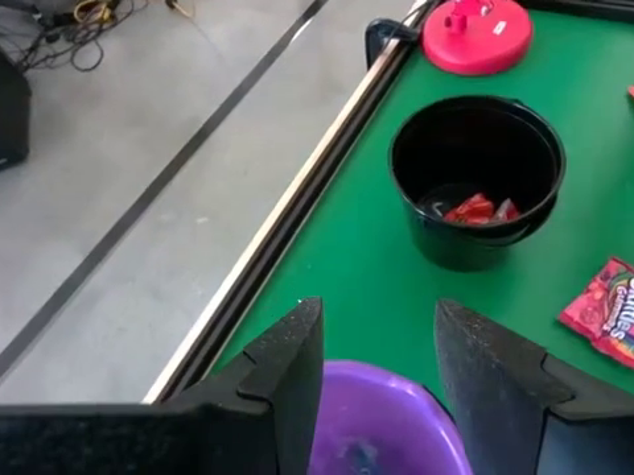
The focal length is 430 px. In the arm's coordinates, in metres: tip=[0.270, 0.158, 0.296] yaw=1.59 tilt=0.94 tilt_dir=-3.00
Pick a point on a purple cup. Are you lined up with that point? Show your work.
Purple cup: at (386, 433)
Spot straight below the gripper: (410, 439)
Gap right in the image ≈ -0.020 m
Gap up in the image ≈ 0.012 m
Image right, in the arm's axes = (cos(yaw), sin(yaw)) = (cos(1.59), sin(1.59)) = (-0.019, 1.000)
Image up, in the arm's axes = (-sin(yaw), cos(yaw)) = (-1.000, -0.019)
Move = gap right · image right + gap up · image up = -0.020 · (-0.019, 1.000) + 0.012 · (-1.000, -0.019) = (-0.012, -0.020) m
Goal = tip + move = (0.270, 0.158) + (-0.012, -0.020) = (0.258, 0.138) m
Length of the move = √((-0.012)² + (-0.020)²) = 0.023 m
Lined up (within 0.02 m)? 0.023 ≥ 0.02, so no
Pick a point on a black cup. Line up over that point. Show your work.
Black cup: at (474, 145)
Spot straight below the gripper: (410, 439)
Gap right in the image ≈ 0.089 m
Gap up in the image ≈ 0.279 m
Image right, in the arm's axes = (cos(yaw), sin(yaw)) = (cos(1.59), sin(1.59)) = (-0.019, 1.000)
Image up, in the arm's axes = (-sin(yaw), cos(yaw)) = (-1.000, -0.019)
Move = gap right · image right + gap up · image up = 0.089 · (-0.019, 1.000) + 0.279 · (-1.000, -0.019) = (-0.281, 0.084) m
Goal = tip + move = (0.270, 0.158) + (-0.281, 0.084) = (-0.011, 0.242) m
Length of the move = √((-0.281)² + 0.084²) = 0.293 m
Lined up before the move (within 0.02 m)? 0.293 ≥ 0.02, so no
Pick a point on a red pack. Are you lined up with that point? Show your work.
Red pack: at (626, 305)
Spot straight below the gripper: (410, 439)
Gap right in the image ≈ 0.198 m
Gap up in the image ≈ 0.115 m
Image right, in the arm's axes = (cos(yaw), sin(yaw)) = (cos(1.59), sin(1.59)) = (-0.019, 1.000)
Image up, in the arm's axes = (-sin(yaw), cos(yaw)) = (-1.000, -0.019)
Move = gap right · image right + gap up · image up = 0.198 · (-0.019, 1.000) + 0.115 · (-1.000, -0.019) = (-0.119, 0.196) m
Goal = tip + move = (0.270, 0.158) + (-0.119, 0.196) = (0.151, 0.354) m
Length of the move = √((-0.119)² + 0.196²) = 0.229 m
Lined up (within 0.02 m)? 0.229 ≥ 0.02, so no
